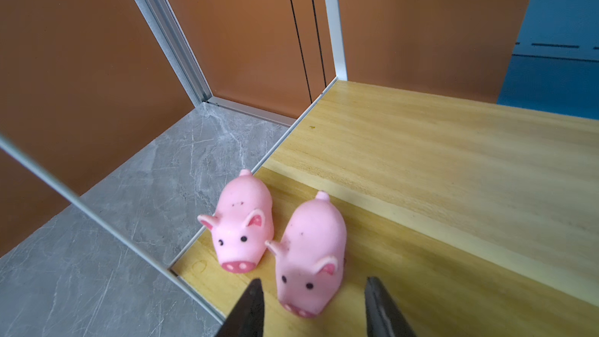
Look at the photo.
Within 20 millimetres, is the end effector aimed at the pink pig at 240,228? Reply YES or NO. NO.
Tool tip moves 10 millimetres along its heading. Still short of the pink pig at 240,228 afterwards? Reply YES or NO. YES.
